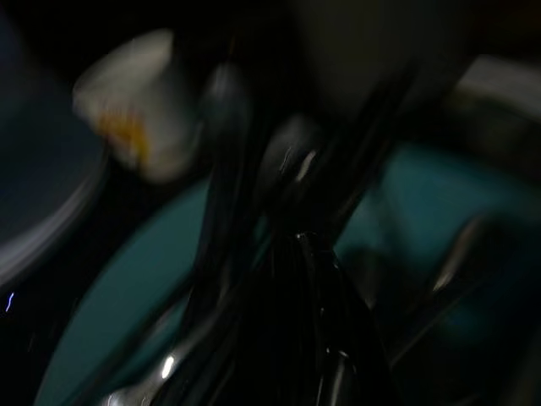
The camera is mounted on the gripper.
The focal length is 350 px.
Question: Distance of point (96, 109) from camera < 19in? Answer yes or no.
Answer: Yes.

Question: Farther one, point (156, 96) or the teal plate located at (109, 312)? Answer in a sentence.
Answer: Comparing point (156, 96) with the teal plate located at (109, 312), the object at greater depth is point (156, 96).

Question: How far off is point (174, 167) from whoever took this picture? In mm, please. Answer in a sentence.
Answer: The depth of point (174, 167) is 260mm.

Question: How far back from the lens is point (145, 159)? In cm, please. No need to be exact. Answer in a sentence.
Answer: Point (145, 159) lies at roughly 25cm from the camera.

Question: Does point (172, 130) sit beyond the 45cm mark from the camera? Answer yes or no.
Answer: No.

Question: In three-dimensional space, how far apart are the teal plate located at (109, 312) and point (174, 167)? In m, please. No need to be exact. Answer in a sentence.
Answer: A straight line from the teal plate located at (109, 312) to point (174, 167) would be 0.12m long.

